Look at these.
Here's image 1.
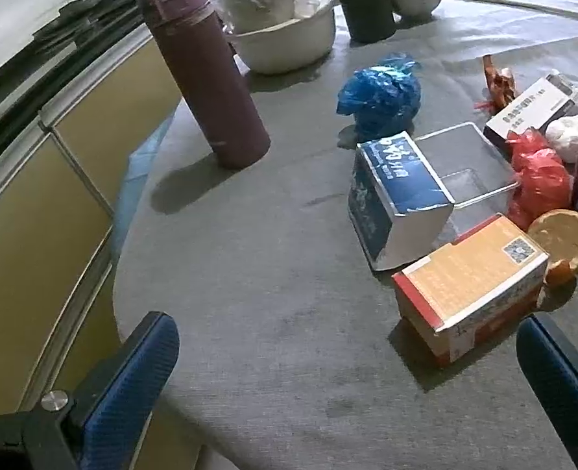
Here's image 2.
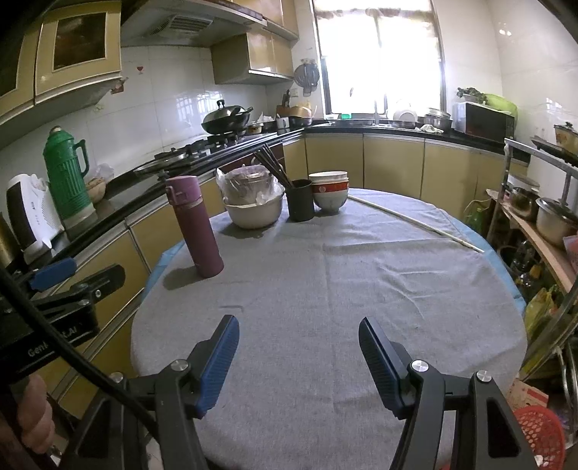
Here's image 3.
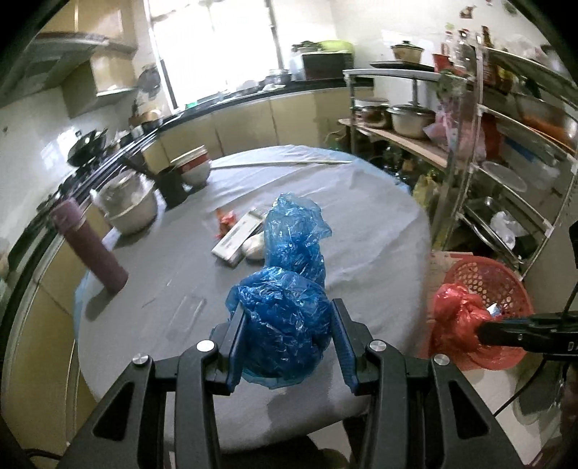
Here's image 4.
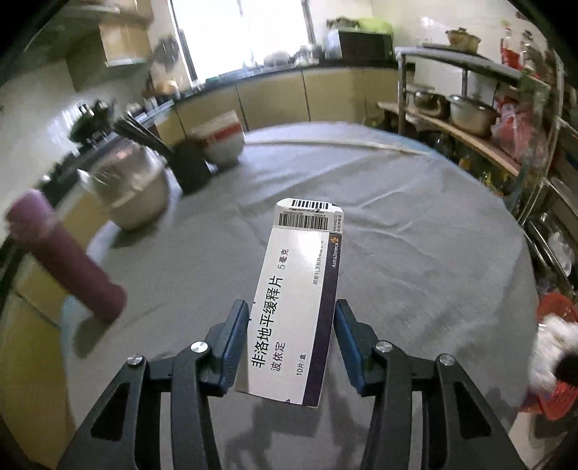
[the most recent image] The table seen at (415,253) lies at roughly 9 inches from the camera.
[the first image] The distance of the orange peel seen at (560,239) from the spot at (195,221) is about 13 inches.
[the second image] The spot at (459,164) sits 48 inches from the camera.
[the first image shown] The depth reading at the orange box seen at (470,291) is 8 inches.
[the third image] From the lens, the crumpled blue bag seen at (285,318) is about 4 inches away.
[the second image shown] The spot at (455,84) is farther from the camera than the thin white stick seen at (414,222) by 29 inches.
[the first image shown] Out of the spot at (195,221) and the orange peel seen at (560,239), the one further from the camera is the spot at (195,221).
